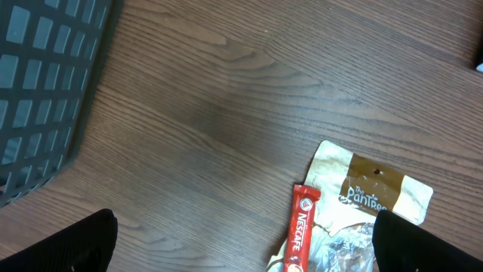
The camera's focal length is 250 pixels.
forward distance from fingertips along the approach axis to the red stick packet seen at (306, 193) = 175 mm.
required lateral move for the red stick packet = Right.
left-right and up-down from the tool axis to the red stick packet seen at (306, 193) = 80 mm right; 128 mm down.
